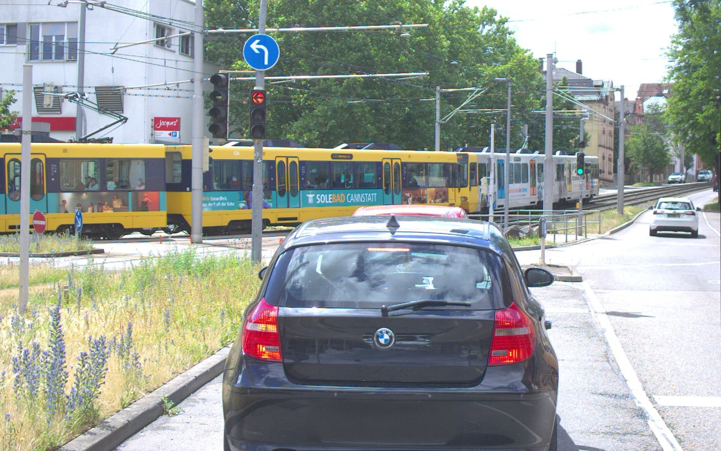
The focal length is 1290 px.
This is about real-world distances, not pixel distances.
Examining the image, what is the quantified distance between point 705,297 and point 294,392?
15281 mm

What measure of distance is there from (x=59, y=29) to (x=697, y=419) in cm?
6712

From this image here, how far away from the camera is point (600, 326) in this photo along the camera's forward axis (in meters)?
15.9

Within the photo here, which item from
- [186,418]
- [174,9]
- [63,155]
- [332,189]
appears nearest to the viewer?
[186,418]

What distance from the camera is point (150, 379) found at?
9.57 metres

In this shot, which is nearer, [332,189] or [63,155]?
[63,155]

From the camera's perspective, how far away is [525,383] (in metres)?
6.05

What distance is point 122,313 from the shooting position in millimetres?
14732

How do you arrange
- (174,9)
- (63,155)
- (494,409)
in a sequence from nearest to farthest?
1. (494,409)
2. (63,155)
3. (174,9)

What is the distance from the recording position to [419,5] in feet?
253

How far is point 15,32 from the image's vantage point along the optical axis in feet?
240

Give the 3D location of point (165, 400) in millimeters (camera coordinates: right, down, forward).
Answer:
(-1384, 1283, 9265)

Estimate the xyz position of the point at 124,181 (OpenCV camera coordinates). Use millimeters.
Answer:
(-8295, -1399, 45586)

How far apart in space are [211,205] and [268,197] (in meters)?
8.02

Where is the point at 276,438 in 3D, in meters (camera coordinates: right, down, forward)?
(-0.38, 1.01, 6.01)

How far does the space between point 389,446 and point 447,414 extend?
0.33 metres

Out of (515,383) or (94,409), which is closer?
(515,383)

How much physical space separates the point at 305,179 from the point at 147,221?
8170 mm

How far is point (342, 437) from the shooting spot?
602 cm

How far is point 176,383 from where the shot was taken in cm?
990

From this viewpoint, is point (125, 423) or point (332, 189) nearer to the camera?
point (125, 423)

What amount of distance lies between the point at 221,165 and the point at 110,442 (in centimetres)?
3502

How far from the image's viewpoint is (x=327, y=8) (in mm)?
74864
